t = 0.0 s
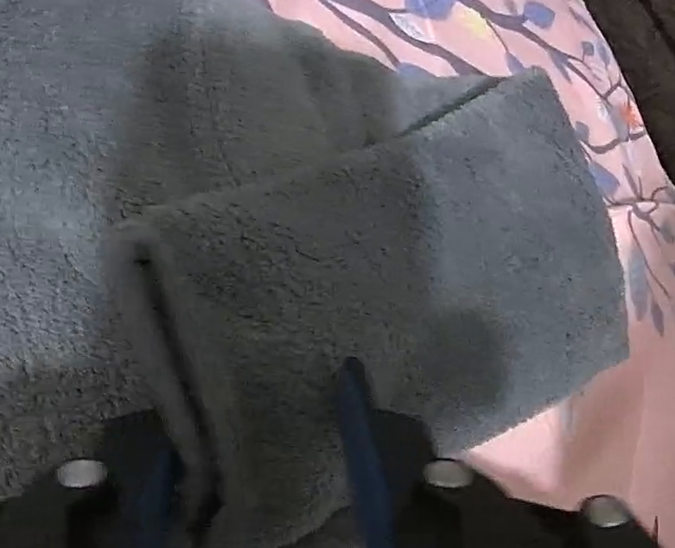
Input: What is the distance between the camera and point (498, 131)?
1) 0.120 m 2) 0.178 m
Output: 2
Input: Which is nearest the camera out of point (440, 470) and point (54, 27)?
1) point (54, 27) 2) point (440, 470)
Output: 2
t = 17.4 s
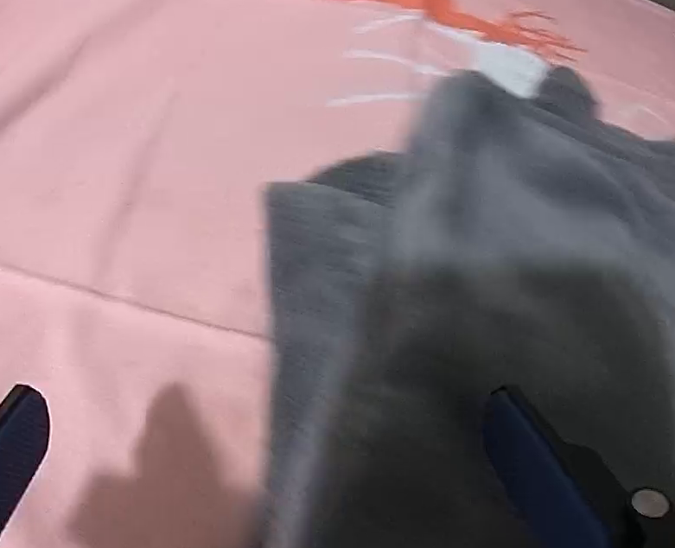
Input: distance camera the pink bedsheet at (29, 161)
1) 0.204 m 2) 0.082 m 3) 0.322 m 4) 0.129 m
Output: 1
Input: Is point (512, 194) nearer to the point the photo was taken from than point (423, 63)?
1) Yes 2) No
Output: 1
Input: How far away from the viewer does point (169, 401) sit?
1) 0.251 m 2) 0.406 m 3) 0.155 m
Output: 3
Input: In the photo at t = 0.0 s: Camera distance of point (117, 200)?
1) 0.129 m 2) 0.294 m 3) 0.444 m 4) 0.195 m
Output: 1
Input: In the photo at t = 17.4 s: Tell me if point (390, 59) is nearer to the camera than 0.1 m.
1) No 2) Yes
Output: 1
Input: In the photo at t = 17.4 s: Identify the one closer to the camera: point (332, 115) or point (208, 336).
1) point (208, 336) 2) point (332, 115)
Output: 1
